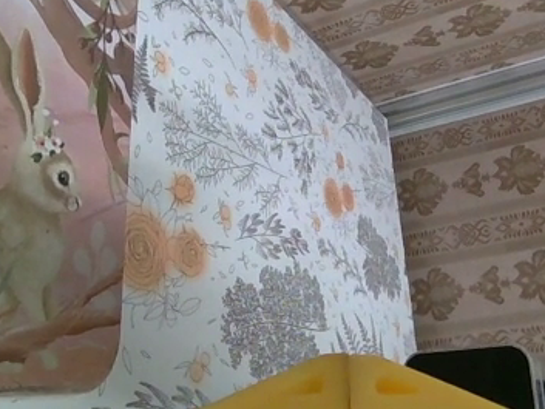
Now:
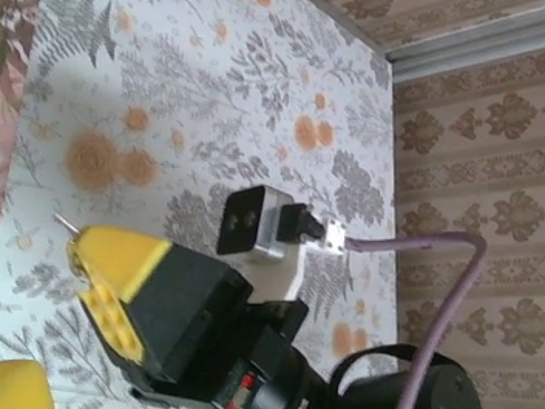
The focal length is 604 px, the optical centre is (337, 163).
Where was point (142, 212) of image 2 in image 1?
[199, 313]
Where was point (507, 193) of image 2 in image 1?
[527, 253]
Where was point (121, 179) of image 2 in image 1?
[173, 271]
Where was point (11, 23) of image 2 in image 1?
[110, 48]
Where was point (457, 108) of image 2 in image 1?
[460, 164]
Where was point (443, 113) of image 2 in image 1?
[445, 169]
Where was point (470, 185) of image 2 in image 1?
[484, 246]
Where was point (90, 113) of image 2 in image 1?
[135, 183]
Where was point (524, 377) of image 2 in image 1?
out of view
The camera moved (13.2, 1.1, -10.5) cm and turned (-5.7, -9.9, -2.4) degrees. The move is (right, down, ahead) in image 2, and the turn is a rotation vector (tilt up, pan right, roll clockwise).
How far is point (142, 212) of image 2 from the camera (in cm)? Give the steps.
Match in image 1: (199, 313)
Lens distortion: small
With the camera's turn undone = (199, 313) rotated by (5.7, 9.9, 2.4) degrees = (303, 244)
Shift in x = 303 - 142 = 161 px
Pixels from centre = 303 - 337 = -34 px
Depth = (focal length * move right - pixels from centre * move ahead) / shift = (604 * 13.2 - (-34) * (-10.5)) / 161 = (7972.8 - 357) / 161 = 7615.8 / 161 = 47.3 cm
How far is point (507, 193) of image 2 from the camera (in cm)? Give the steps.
Match in image 1: (527, 253)
Lens distortion: small
With the camera's turn undone = (527, 253) rotated by (5.7, 9.9, 2.4) degrees = (644, 207)
Shift in x = 644 - 507 = 137 px
Pixels from centre = 644 - 337 = 307 px
Depth = (focal length * move right - pixels from centre * move ahead) / shift = (604 * 13.2 - 307 * (-10.5)) / 137 = (7972.8 - (-3223.5)) / 137 = 11196.3 / 137 = 81.7 cm
